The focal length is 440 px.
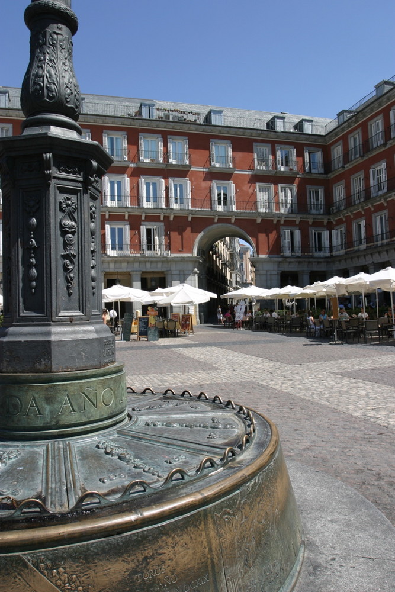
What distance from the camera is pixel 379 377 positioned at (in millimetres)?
8844

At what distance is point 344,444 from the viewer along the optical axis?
467 cm

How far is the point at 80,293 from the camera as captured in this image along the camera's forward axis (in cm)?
304

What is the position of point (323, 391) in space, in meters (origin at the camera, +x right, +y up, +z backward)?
(2.17, -1.63, -7.63)

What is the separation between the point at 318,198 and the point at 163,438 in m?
38.0

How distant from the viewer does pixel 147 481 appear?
7.26 ft

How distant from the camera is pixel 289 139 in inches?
1468

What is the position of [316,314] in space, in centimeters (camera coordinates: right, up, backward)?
(657, -103, -2450)

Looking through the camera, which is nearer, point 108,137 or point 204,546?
point 204,546

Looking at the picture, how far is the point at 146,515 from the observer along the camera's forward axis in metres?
1.79

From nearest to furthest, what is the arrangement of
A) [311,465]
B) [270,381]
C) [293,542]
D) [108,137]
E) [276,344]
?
[293,542], [311,465], [270,381], [276,344], [108,137]

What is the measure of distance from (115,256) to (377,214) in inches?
757

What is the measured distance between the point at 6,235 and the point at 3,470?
1589 mm

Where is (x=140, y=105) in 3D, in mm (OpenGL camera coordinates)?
(-4520, 15137, -35312)

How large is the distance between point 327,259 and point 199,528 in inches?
1457

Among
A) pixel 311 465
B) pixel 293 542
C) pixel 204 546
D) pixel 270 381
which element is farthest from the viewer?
pixel 270 381

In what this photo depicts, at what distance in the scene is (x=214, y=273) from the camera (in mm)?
51375

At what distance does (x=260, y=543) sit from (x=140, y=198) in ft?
108

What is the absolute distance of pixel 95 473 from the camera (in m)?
2.31

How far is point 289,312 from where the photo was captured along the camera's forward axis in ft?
84.0

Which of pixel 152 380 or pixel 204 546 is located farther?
pixel 152 380

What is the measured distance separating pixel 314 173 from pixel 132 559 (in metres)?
39.2

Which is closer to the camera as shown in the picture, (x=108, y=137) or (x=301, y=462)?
(x=301, y=462)
